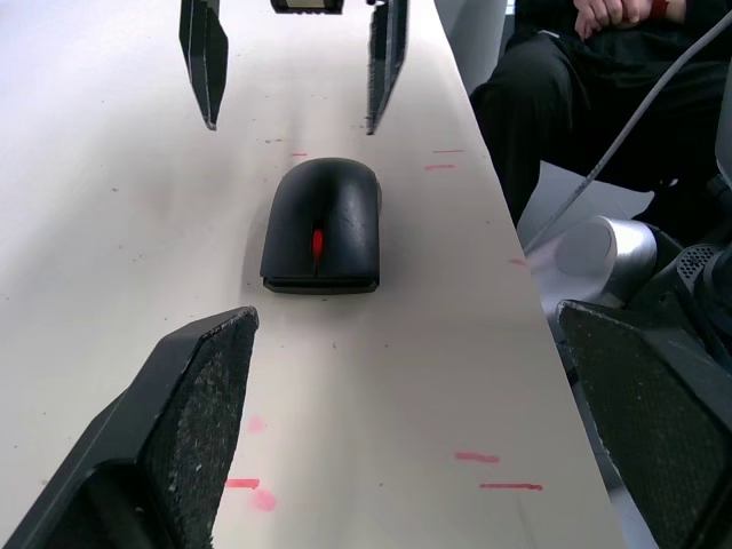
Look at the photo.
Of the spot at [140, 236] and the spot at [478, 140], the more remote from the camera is the spot at [478, 140].
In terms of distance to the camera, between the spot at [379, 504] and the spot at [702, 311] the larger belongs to the spot at [702, 311].
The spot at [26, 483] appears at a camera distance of 17 cm.
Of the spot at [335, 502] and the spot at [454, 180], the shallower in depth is the spot at [335, 502].
